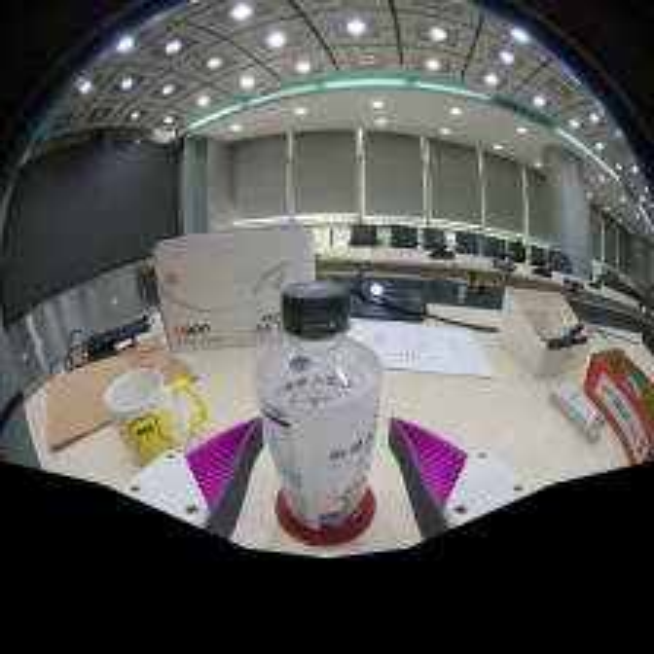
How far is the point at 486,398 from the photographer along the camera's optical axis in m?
0.31

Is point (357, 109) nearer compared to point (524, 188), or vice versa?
point (357, 109)

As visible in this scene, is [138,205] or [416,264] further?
[138,205]

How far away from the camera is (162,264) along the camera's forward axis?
0.39m

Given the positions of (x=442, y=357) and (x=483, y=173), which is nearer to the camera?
(x=442, y=357)

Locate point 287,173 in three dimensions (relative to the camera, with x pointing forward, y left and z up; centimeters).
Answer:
(439.5, 81.8, 302.7)

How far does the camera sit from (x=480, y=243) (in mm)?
4468

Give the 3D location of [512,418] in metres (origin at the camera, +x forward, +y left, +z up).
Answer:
(0.262, -0.252, -0.128)

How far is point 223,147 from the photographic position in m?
3.82

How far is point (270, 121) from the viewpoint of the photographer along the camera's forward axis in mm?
3281

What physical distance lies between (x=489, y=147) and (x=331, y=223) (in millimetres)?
3932

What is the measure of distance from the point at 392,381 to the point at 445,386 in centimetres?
8.3

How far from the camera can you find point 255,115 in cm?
292.8

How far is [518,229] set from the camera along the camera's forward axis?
4.33 metres

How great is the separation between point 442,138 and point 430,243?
236.8 centimetres

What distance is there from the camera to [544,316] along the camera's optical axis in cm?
38.5

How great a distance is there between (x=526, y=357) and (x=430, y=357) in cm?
20.0

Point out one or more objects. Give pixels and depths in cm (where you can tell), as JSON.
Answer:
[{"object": "clear water bottle", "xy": [319, 410]}, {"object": "white box", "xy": [235, 302], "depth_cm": 44.6}, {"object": "round red coaster", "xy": [322, 529], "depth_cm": 15.6}, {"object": "pale table", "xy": [497, 439], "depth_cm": 23.6}, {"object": "yellow mug", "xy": [153, 407], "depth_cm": 19.5}, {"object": "small carton", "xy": [544, 328], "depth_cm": 39.9}]
